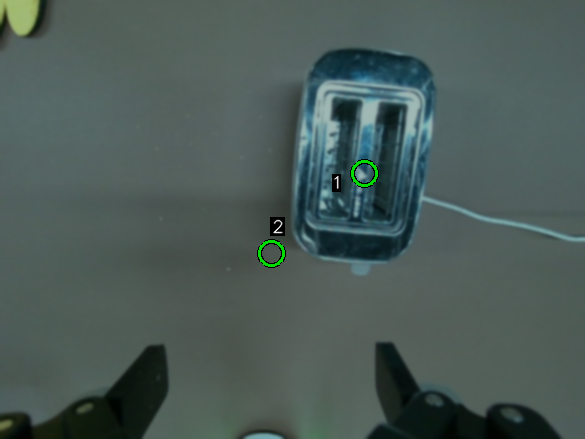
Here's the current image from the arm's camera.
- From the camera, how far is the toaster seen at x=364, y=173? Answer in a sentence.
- The distance between the lens and the toaster seen at x=364, y=173 is 16.4 inches.
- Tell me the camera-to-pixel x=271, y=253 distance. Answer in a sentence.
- Pixel x=271, y=253 appears at a camera distance of 24.3 inches.
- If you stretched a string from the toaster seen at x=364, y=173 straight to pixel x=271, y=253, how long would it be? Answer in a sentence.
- In the real scene, the toaster seen at x=364, y=173 and pixel x=271, y=253 are separated by 10.3 inches, point to point.
